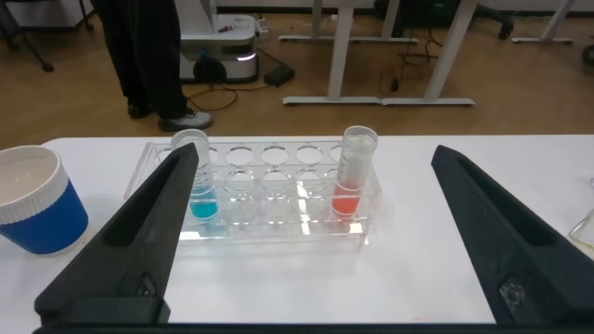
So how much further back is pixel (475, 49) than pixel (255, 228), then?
approx. 2.146 m
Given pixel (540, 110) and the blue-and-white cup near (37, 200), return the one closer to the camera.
the blue-and-white cup near (37, 200)
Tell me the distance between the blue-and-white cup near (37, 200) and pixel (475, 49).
approx. 3.002 m
